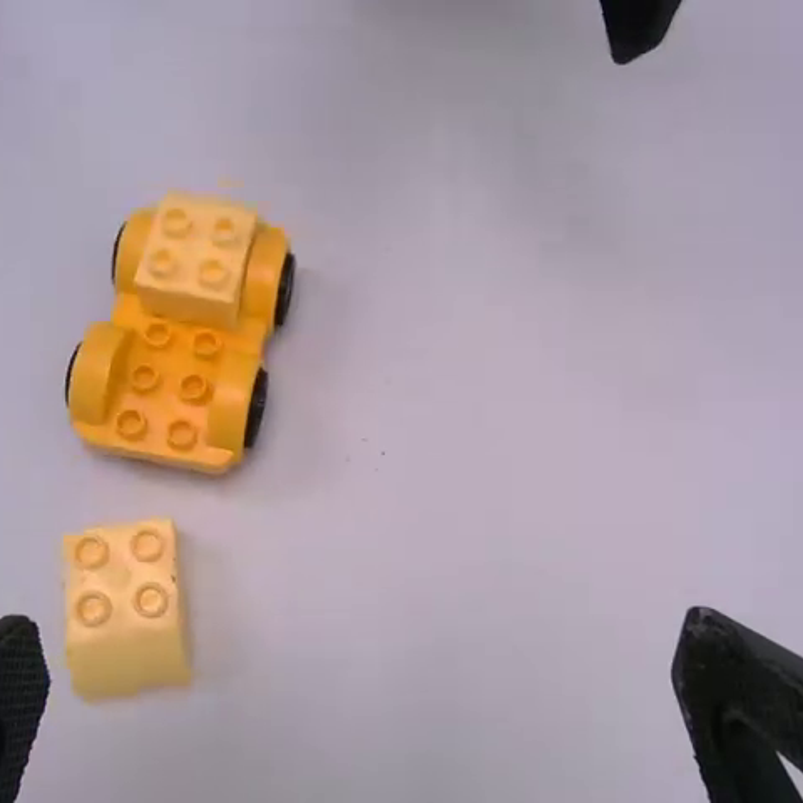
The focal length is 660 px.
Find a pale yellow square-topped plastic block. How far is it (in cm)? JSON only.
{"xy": [126, 639], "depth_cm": 18.3}
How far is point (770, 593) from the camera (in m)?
0.237
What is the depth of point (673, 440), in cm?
25.4
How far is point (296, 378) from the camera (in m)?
0.242
